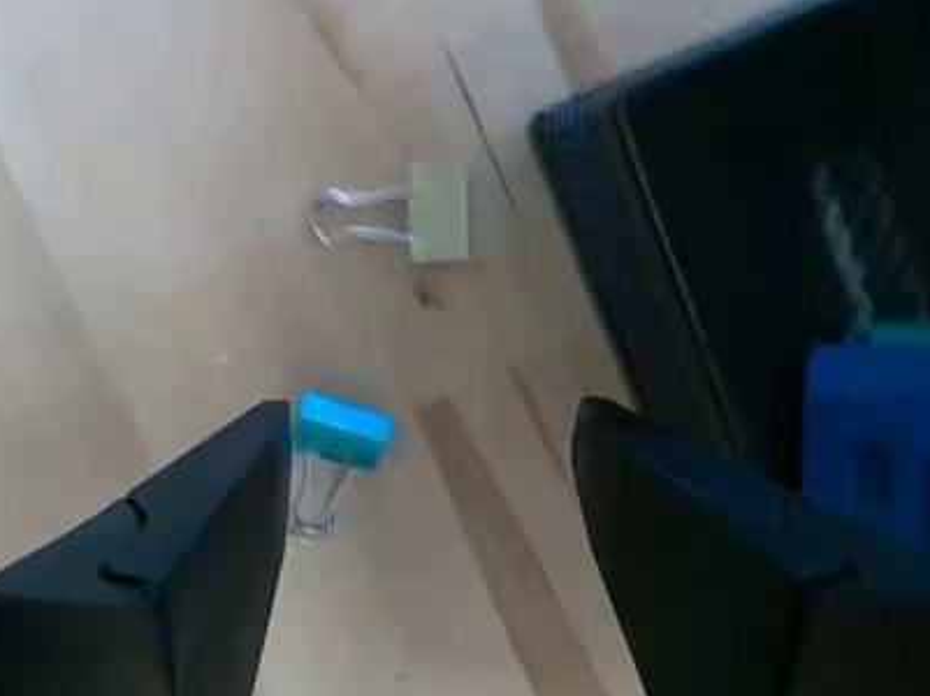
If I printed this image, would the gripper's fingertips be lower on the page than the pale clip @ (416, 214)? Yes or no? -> yes
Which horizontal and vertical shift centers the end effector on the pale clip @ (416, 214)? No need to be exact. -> left 0 cm, then up 3 cm
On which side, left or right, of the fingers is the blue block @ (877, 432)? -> right
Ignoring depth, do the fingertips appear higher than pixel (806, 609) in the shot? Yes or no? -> yes
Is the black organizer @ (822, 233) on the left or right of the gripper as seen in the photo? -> right
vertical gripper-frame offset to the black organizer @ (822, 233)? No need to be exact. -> up 2 cm
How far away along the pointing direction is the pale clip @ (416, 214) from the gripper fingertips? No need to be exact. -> 2 cm
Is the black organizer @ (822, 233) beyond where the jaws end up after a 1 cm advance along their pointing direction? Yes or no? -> yes
